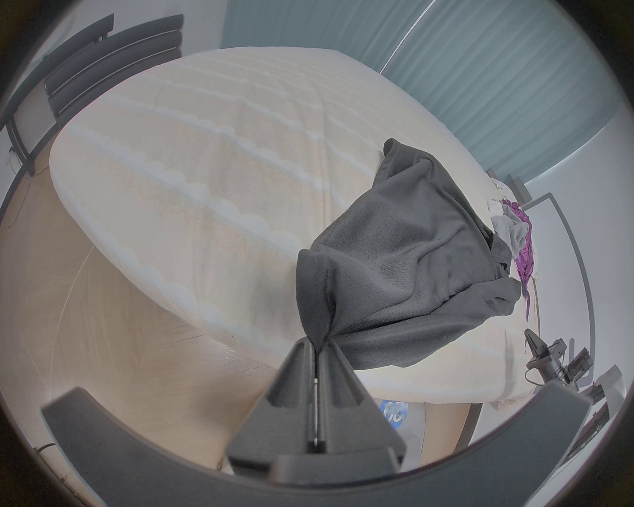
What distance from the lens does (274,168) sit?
0.512ft

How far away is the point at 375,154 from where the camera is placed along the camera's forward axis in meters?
0.239

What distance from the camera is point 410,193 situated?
218 mm

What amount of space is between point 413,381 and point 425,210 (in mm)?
219

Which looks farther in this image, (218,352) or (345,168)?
(218,352)

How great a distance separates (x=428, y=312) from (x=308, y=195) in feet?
0.597

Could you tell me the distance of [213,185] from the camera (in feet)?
0.413

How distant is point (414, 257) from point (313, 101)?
292 mm

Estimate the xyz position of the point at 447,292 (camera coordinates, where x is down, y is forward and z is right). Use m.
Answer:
(0.051, 0.188, 0.172)

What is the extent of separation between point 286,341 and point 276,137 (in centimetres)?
20.6

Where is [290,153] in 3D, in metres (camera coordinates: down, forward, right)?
(-0.108, 0.170, -0.029)

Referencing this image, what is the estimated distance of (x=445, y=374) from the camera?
153 millimetres

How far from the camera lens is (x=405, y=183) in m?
0.215

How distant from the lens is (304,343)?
8.2cm

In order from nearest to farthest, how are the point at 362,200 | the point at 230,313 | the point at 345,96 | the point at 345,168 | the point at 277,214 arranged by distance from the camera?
the point at 230,313 → the point at 277,214 → the point at 362,200 → the point at 345,168 → the point at 345,96

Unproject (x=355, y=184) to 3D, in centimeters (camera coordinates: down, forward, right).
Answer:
(-8.2, 19.4, 4.6)

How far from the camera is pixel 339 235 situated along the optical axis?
0.153 meters

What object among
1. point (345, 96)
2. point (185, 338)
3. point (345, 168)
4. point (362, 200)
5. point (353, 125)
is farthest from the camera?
point (185, 338)

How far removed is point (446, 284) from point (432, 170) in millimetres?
207

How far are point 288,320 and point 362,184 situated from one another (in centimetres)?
17.5

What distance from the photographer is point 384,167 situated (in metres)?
0.218

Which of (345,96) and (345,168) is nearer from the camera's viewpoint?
(345,168)

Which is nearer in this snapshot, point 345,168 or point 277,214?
point 277,214
